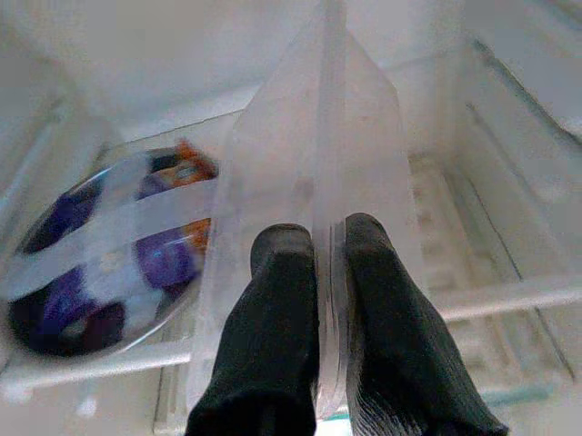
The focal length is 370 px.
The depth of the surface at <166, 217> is 8.9in.
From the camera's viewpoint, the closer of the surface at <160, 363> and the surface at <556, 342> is the surface at <160, 363>.
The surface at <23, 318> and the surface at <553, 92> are 13.5in apart.
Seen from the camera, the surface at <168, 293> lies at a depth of 8.6in.
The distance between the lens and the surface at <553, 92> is 8.3in.
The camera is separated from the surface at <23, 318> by 8.8in.
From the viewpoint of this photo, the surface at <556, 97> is 8.2in away.
